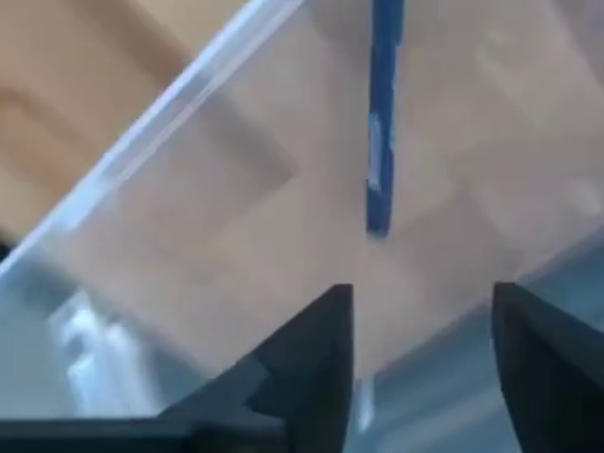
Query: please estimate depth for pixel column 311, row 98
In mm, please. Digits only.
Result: 158
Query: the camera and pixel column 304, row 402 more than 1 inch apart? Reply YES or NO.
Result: YES
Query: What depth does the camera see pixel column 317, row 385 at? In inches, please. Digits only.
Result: 3
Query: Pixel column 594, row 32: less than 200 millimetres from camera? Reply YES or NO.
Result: YES
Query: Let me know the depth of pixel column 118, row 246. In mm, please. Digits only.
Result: 195
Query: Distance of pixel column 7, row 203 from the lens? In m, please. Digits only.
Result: 0.19
